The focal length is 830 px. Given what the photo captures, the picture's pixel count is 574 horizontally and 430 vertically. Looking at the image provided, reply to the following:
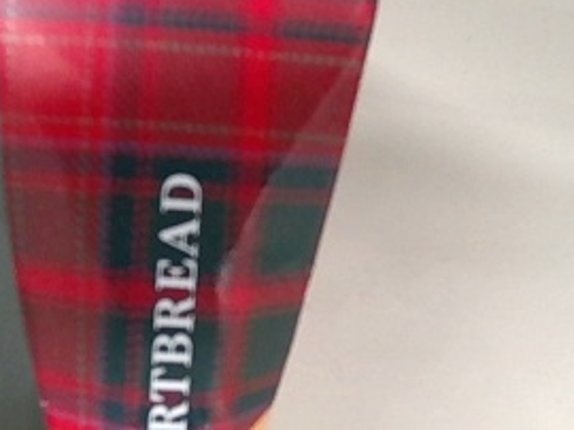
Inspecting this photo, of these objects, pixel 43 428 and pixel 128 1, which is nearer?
pixel 128 1

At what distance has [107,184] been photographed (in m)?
0.088

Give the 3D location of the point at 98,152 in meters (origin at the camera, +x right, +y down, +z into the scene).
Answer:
(-0.020, -0.007, 0.088)

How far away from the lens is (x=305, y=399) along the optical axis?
285mm

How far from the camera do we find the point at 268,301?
3.78 inches

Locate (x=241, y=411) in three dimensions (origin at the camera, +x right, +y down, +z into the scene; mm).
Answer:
(-6, 24, 98)

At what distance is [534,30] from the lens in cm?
27.7

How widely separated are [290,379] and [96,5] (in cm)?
21.2

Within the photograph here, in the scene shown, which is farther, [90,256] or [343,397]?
[343,397]

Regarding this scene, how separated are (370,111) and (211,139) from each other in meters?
0.186

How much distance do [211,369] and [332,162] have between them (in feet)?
0.091

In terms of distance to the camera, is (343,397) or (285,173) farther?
(343,397)

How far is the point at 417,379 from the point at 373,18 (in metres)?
0.217

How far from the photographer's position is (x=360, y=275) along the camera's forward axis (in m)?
0.280

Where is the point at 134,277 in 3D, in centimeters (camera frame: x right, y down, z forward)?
(-1.7, 0.7, 9.0)

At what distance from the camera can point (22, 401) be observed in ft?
0.863

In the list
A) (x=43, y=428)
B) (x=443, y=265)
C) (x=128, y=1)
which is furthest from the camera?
(x=443, y=265)

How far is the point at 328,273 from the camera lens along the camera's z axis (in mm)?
277

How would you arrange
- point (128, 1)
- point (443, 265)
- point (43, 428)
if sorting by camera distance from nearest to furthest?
point (128, 1)
point (43, 428)
point (443, 265)

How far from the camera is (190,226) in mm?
90

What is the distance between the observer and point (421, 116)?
27.4 centimetres

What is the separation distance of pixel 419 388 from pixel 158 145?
0.226 m

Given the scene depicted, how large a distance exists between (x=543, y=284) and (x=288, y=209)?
224 millimetres
